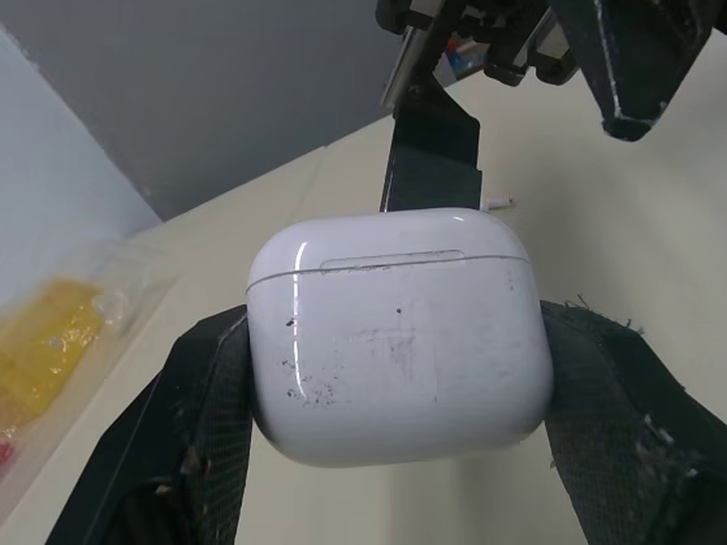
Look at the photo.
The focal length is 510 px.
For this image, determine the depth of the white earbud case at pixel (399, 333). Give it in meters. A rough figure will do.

0.08 meters

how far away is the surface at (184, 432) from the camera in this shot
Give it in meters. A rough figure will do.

0.06 meters

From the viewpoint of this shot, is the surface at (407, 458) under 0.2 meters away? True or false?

true

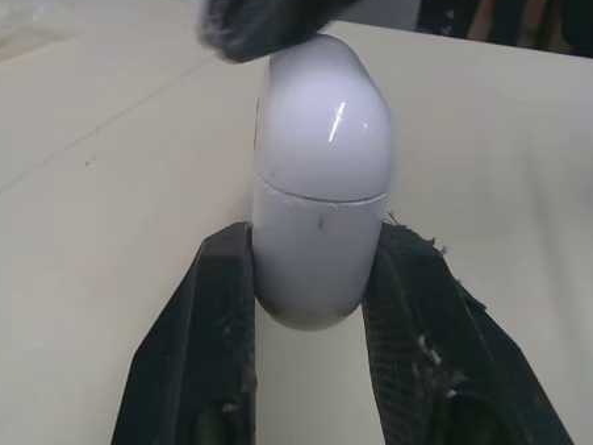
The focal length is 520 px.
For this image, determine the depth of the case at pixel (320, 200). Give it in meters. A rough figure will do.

0.07 meters

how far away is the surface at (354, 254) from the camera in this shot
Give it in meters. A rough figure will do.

0.08 meters

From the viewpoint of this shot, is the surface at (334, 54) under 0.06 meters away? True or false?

false

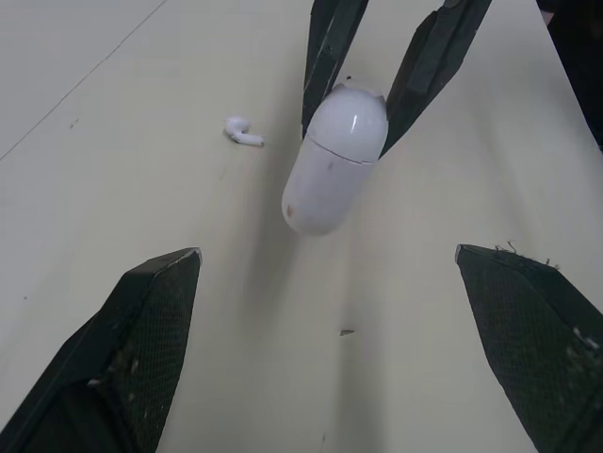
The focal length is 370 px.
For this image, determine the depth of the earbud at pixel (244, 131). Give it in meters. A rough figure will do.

0.26 meters

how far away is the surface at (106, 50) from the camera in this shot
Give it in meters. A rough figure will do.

0.32 meters

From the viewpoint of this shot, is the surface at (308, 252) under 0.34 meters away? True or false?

true

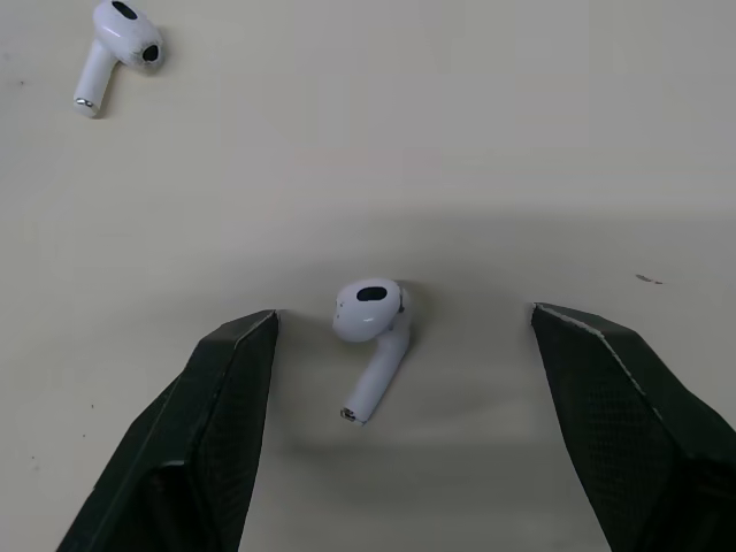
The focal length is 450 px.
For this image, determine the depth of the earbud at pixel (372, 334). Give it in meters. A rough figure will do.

0.09 meters

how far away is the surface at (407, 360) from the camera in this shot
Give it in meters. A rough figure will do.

0.10 meters

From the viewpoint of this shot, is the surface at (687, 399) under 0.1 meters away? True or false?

true

